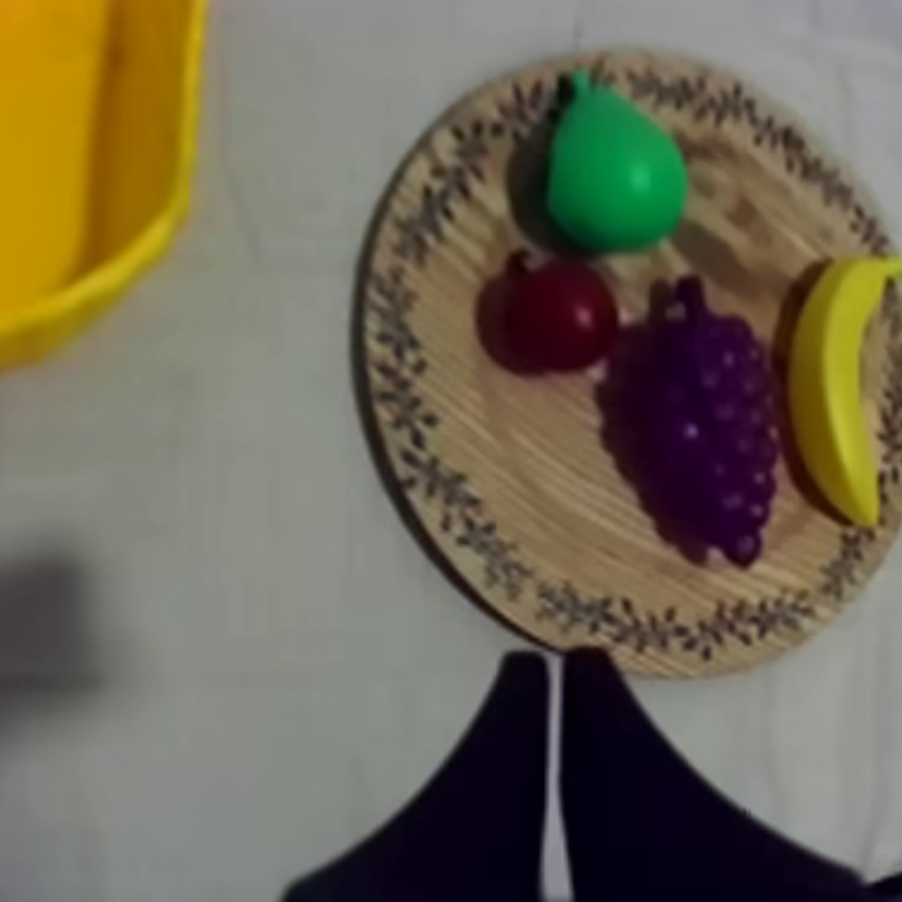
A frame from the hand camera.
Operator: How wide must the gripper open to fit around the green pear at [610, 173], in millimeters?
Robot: roughly 69 mm
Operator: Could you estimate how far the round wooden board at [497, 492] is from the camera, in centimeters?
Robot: roughly 41.2 cm
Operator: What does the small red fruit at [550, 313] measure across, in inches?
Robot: roughly 2.0 in
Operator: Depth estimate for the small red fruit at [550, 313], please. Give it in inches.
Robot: roughly 15.4 in
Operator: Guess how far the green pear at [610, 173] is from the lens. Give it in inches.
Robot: roughly 15.5 in
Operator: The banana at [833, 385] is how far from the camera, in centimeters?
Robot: roughly 45.4 cm
